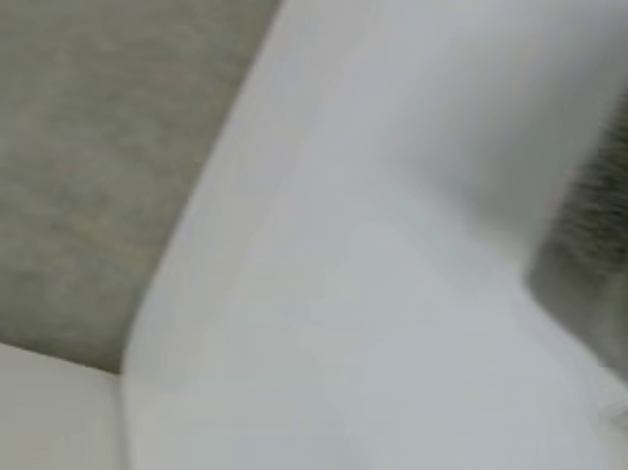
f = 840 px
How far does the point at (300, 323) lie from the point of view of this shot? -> Approximately 0.369 meters
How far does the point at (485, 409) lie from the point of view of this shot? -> Approximately 0.243 meters
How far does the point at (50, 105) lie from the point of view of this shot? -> Approximately 0.548 meters
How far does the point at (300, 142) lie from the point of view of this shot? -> Approximately 0.440 meters
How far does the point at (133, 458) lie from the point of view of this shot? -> Approximately 0.522 meters
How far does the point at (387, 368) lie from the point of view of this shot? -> Approximately 0.296 meters
